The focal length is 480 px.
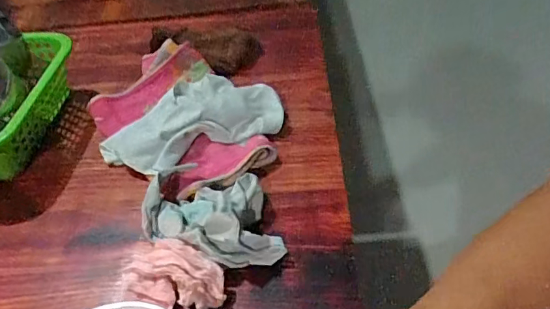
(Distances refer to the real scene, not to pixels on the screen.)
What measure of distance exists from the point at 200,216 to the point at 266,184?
3.82 inches

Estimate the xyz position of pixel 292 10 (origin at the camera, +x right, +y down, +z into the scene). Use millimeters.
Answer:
(26, -218, 724)

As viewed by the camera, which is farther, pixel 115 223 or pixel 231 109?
pixel 231 109

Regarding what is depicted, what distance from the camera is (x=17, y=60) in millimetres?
608

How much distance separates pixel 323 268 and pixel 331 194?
0.09 metres

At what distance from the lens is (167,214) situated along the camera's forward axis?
0.46 m

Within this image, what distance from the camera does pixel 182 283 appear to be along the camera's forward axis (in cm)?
42.1

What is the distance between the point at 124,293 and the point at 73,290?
2.45 inches

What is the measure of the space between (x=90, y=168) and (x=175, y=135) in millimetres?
118

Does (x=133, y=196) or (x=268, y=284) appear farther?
(x=133, y=196)

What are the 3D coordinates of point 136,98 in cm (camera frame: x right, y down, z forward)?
(-18.4, -7.5, 63.6)

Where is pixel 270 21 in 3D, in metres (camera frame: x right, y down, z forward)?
(-0.008, -0.210, 0.754)

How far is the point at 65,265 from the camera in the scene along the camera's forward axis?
1.552 ft

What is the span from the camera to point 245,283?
0.44 metres

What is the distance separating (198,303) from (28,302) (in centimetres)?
16.8

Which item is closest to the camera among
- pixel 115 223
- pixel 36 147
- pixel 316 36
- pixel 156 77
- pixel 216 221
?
pixel 216 221

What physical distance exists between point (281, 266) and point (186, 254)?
9.1 centimetres

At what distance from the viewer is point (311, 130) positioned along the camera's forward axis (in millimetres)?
572

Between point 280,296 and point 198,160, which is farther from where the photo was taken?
point 198,160

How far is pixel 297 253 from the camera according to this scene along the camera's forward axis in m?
0.46

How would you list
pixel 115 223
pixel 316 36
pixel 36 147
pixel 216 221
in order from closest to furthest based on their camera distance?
pixel 216 221 → pixel 115 223 → pixel 36 147 → pixel 316 36

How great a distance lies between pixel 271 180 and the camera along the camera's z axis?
20.48 inches

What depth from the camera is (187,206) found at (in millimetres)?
472
